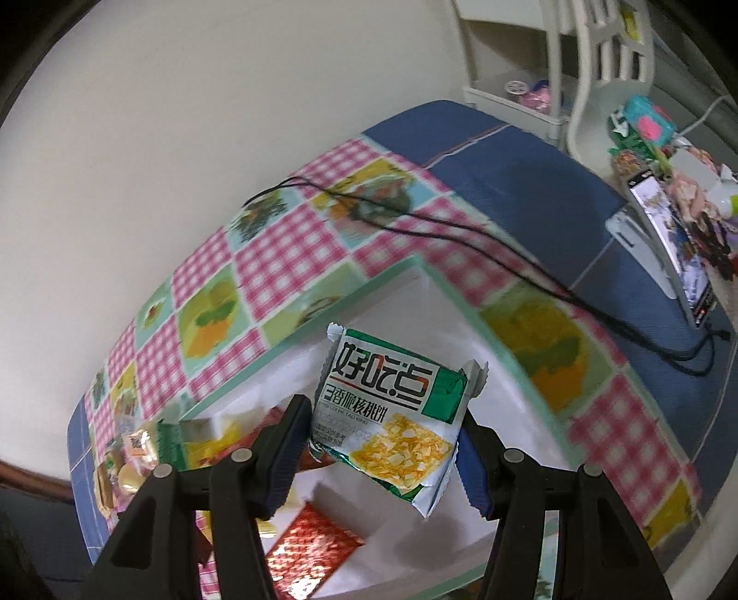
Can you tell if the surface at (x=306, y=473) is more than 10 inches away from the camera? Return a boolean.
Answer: False
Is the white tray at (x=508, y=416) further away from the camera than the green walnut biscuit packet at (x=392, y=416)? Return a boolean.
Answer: True
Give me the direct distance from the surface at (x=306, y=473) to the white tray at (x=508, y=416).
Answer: Taking depth into account, the surface at (x=306, y=473) and the white tray at (x=508, y=416) are 6.5 inches apart.
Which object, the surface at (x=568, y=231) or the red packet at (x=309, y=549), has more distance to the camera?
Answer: When the surface at (x=568, y=231) and the red packet at (x=309, y=549) are compared by camera distance, the farther is the surface at (x=568, y=231).
